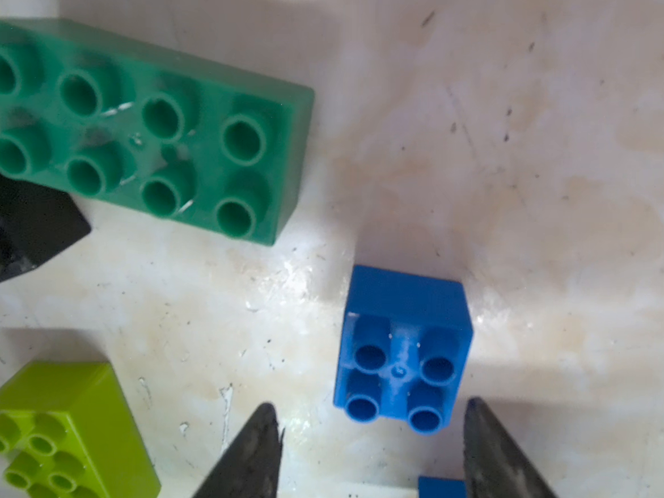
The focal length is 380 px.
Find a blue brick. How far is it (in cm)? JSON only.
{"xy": [406, 339], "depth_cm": 9.3}
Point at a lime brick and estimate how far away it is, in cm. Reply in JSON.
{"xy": [58, 417], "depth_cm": 11.7}
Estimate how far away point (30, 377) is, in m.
0.13
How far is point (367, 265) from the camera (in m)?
0.11
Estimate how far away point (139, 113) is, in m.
0.07
